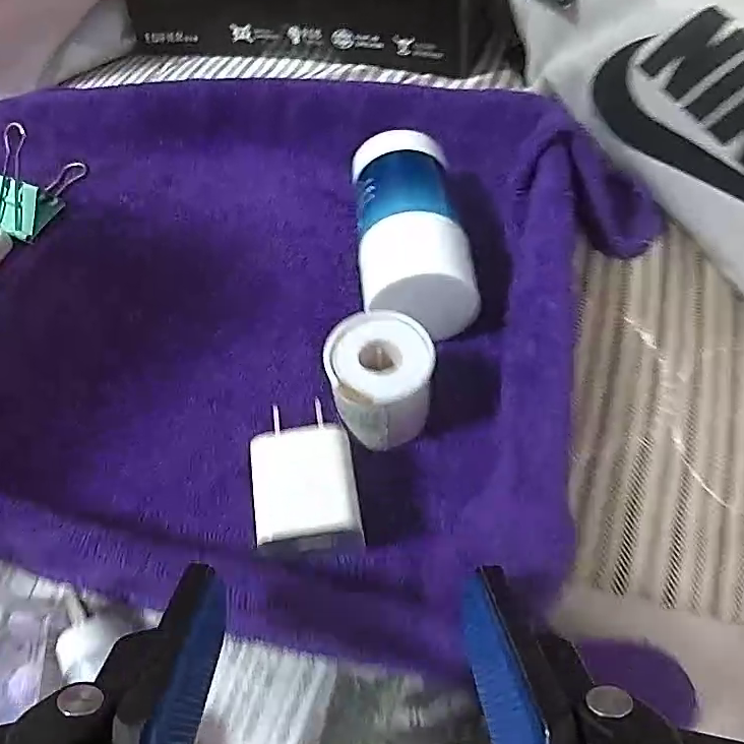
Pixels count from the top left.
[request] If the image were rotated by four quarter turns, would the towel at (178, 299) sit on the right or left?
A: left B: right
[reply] A
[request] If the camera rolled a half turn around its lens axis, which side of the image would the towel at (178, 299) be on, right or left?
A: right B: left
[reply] A
